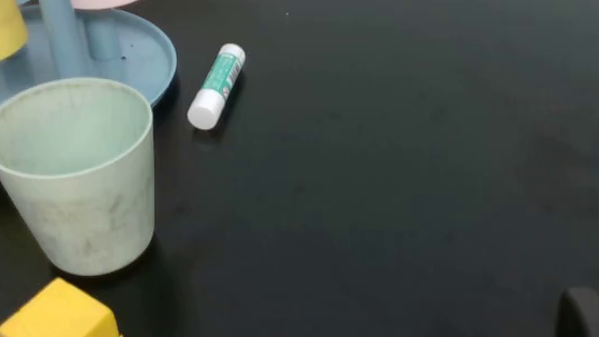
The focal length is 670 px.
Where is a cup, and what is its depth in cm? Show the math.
Location: (69, 141)
Endpoints: (69, 79), (69, 271)
Size in pixels = 271 - 79 = 192 px
Physical size: about 9.7 cm
Depth = focal length * physical size / size in pixels = 670 * 9.7 / 192 = 33.8 cm
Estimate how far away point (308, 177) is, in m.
0.411
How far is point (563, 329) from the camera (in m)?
0.111
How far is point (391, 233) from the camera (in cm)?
38.0
